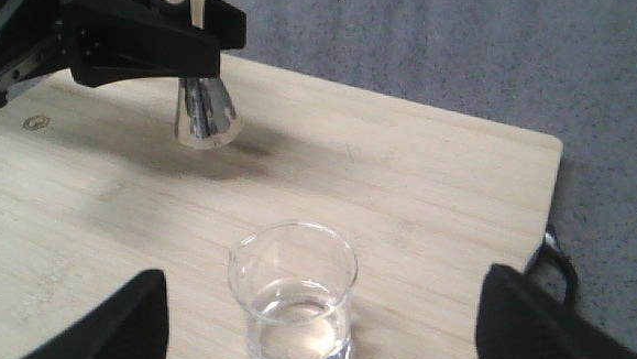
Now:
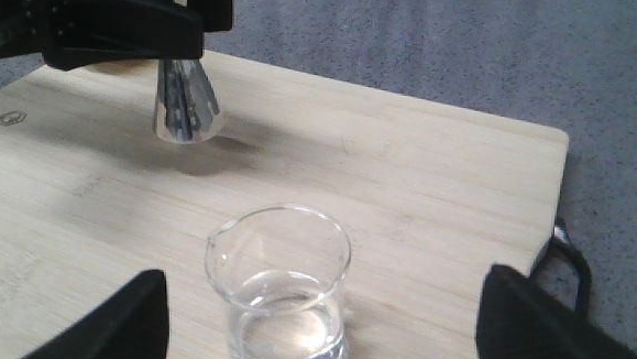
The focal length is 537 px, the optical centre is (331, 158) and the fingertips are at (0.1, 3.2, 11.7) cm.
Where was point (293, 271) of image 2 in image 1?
[305, 280]
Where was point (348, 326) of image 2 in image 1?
[353, 329]
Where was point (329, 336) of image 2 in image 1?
[337, 340]
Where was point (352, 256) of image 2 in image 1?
[358, 268]
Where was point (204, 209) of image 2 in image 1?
[221, 215]
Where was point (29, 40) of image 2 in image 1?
[59, 59]
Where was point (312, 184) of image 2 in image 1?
[321, 191]
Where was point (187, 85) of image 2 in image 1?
[206, 94]
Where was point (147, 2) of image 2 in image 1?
[168, 26]
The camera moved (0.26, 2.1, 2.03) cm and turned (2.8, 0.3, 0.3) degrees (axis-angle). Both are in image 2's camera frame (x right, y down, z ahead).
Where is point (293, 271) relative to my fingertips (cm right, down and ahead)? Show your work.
Match in image 1: (305, 280)
Lens distortion: small
Corrected for the turn = (305, 280) rotated by (-2.8, -0.3, -0.3) degrees = (303, 308)
Disparity in y = 308 − 271 = 37 px
Pixels from centre = 308 − 158 = 150 px
Depth = (focal length × move down − pixels from centre × move ahead) ÷ disparity = (537 × 2.1 − 150 × 2.03) ÷ 37 = (1127.7 − 304.5) ÷ 37 = 823.2 ÷ 37 = 22.2 cm
Right of the camera = (x − centre x) × depth ÷ focal length = (293 − 331) × 22.2 ÷ 537 = -1.6 cm
Down from the camera = (y − centre y) × depth ÷ focal length = (271 − 158) × 22.2 ÷ 537 = 4.7 cm
From the fingertips = (right, down, depth) − fingertips = (-1.6, 4.7, 22.2) − (0.1, 3.2, 11.7) = (-1.7, 1.5, 10.5) cm
Between the fingers? no
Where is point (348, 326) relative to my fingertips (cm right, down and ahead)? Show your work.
Match in image 1: (353, 329)
Lens distortion: small
Corrected for the turn = (353, 329) rotated by (-2.8, -0.3, -0.3) degrees = (352, 358)
Disparity in y = 358 − 326 = 32 px
Pixels from centre = 358 − 158 = 200 px
Depth = (focal length × move down − pixels from centre × move ahead) ÷ disparity = (537 × 2.1 − 200 × 2.03) ÷ 32 = (1127.7 − 406) ÷ 32 = 721.7 ÷ 32 = 22.6 cm
Right of the camera = (x − centre x) × depth ÷ focal length = (348 − 331) × 22.6 ÷ 537 = 0.7 cm
Down from the camera = (y − centre y) × depth ÷ focal length = (326 − 158) × 22.6 ÷ 537 = 7.1 cm
From the fingertips = (right, down, depth) − fingertips = (0.7, 7.1, 22.6) − (0.1, 3.2, 11.7) = (0.6, 3.9, 10.9) cm
Between the fingers? no
